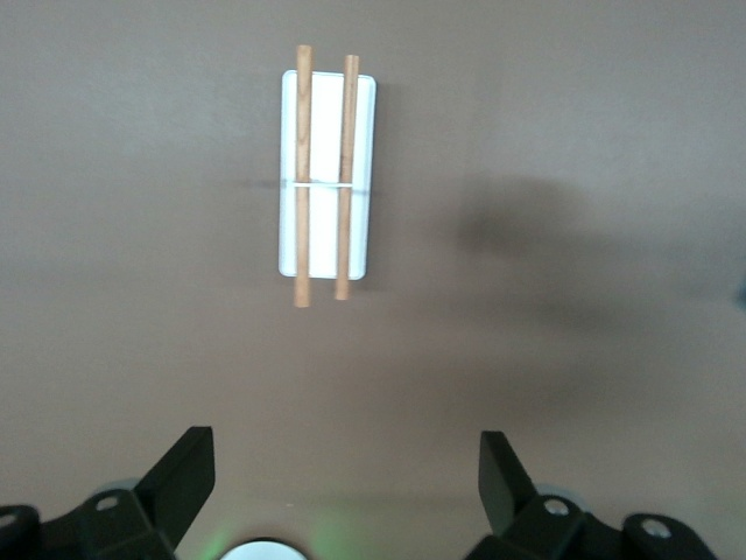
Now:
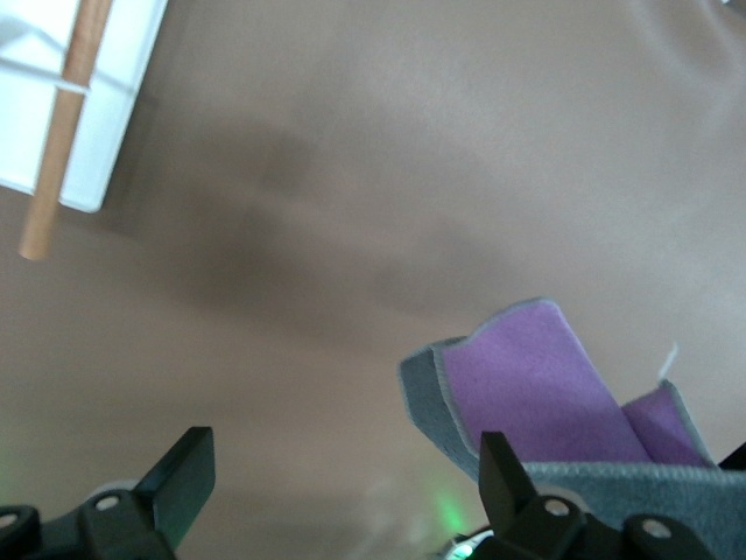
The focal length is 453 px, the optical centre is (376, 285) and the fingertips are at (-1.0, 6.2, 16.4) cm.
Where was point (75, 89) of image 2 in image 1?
[346, 185]
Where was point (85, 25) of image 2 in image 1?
[345, 149]
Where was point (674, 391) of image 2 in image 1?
out of view
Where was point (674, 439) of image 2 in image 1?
out of view
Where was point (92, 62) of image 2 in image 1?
[351, 168]
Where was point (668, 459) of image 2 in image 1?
out of view
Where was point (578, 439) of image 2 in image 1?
out of view
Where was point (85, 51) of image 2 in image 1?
[348, 163]
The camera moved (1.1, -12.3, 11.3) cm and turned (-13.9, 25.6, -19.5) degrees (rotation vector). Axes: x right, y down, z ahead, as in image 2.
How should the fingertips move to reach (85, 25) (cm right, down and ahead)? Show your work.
Same point in image 1: (345, 149)
Lens distortion: small
With the camera's turn undone = (345, 149) rotated by (13.9, -25.6, 19.5) degrees = (191, -53)
Disparity in x = 191 - 85 = 106 px
Pixels from centre = 191 - 376 = -185 px
Depth = (focal length · move right - pixels from centre · move ahead) / disparity = (453 · 1.1 - (-185) · 11.3) / 106 = (498.3 - (-2090.5)) / 106 = 2588.8 / 106 = 24.4 cm
Right of the camera ≈ -15.8 cm
Down from the camera ≈ -14.1 cm
From the fingertips = (right, down, depth) - fingertips = (-15.8, -14.1, 24.4) - (-1.0, 6.2, 16.4) = (-14.8, -20.3, 8.0) cm
Would closing now pinch that exact spot? no
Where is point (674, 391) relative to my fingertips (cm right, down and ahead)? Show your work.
Same point in image 1: out of view, so can't triangulate
Estimated depth ≈ 21.4 cm
Right of the camera ≈ 14.2 cm
Down from the camera ≈ 5.1 cm
From the fingertips = (right, down, depth) - fingertips = (14.2, 5.1, 21.4) - (-1.0, 6.2, 16.4) = (15.2, -1.1, 5.0) cm
Would closing now pinch that exact spot? no
